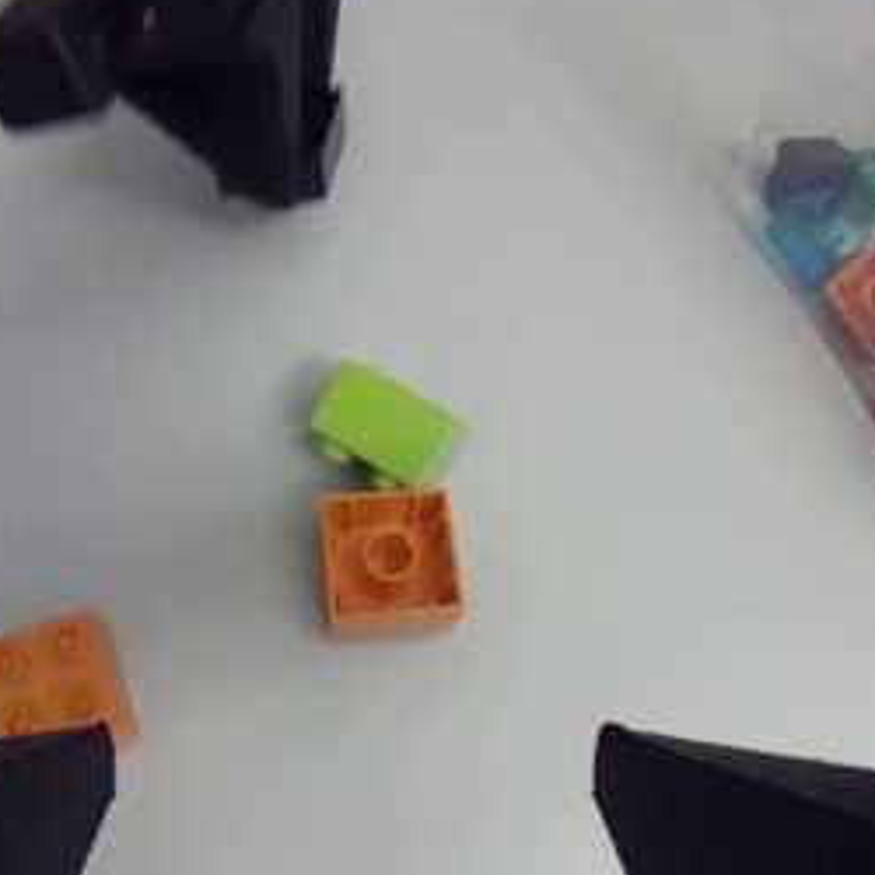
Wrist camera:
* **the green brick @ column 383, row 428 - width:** 20 mm
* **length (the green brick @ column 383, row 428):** 34 mm
